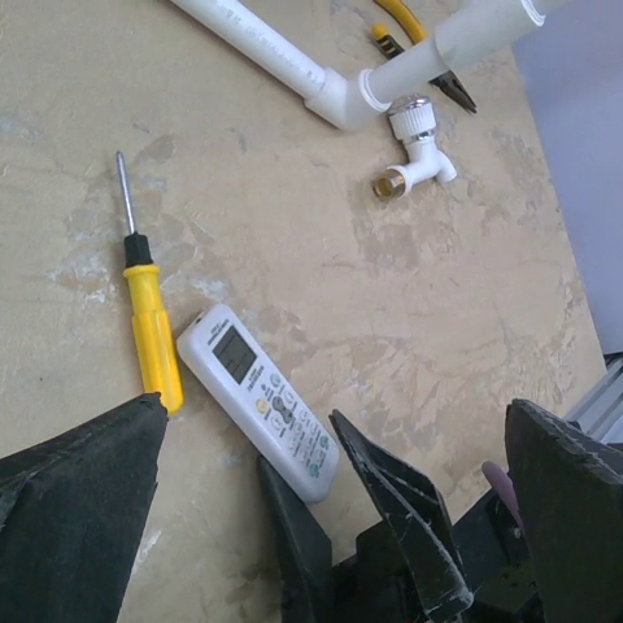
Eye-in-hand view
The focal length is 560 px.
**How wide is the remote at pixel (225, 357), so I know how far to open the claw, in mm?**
41 mm

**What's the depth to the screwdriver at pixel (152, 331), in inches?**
11.6 in

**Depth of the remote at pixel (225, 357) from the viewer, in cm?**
31.6 cm

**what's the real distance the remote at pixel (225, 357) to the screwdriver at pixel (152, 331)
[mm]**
42 mm

